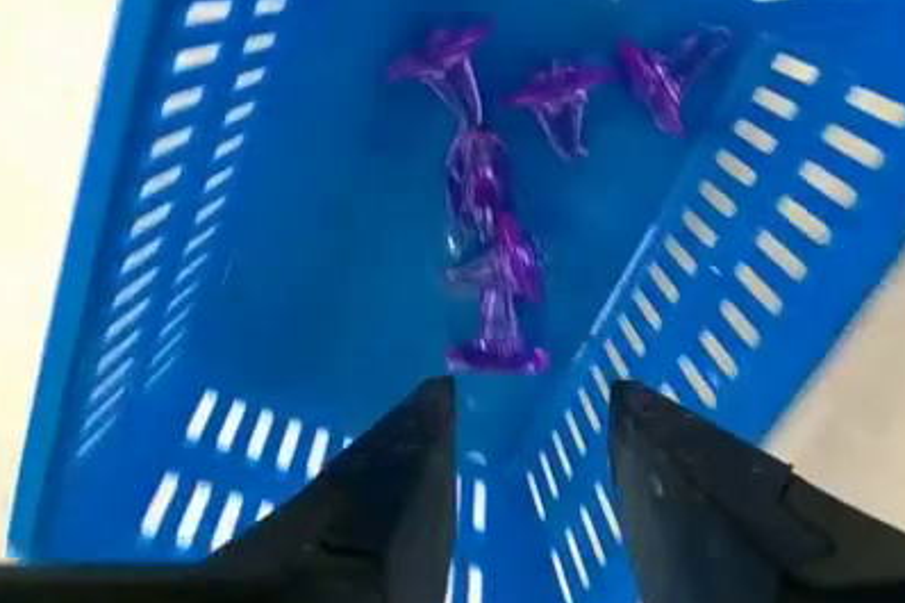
Q: Do I correct left or right to get aligned with the blue basket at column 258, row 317? Reply in plain English.
A: The answer is left.
